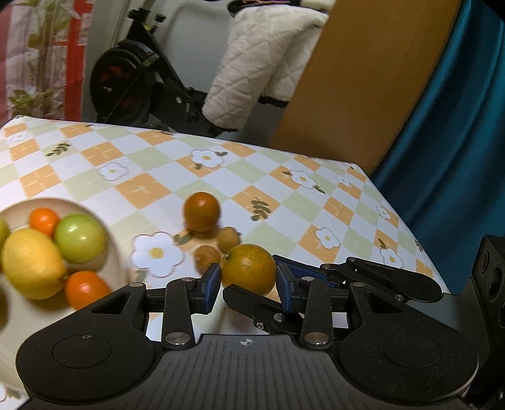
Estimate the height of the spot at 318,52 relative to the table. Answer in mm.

235 mm

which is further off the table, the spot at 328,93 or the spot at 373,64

the spot at 373,64

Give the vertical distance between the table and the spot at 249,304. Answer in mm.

71 mm

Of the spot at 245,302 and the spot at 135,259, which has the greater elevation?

the spot at 245,302

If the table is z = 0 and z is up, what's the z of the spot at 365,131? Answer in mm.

97 mm

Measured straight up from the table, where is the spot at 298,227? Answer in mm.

0 mm

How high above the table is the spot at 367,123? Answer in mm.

120 mm

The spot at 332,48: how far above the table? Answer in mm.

261 mm

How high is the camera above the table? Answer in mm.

204 mm

